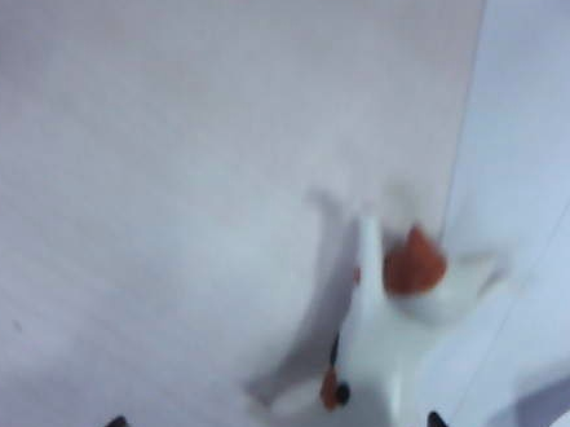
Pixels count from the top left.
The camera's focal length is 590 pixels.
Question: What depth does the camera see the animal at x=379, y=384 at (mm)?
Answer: The camera is 117 millimeters from the animal at x=379, y=384.

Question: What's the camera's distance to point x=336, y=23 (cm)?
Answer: 12.0 centimeters, roughly.

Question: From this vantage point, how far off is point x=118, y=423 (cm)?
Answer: 9.4 centimeters.

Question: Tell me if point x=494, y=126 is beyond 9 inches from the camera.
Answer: no

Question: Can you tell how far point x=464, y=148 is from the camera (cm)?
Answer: 12.5 centimeters from the camera.

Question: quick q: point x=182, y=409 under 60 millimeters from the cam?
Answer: no

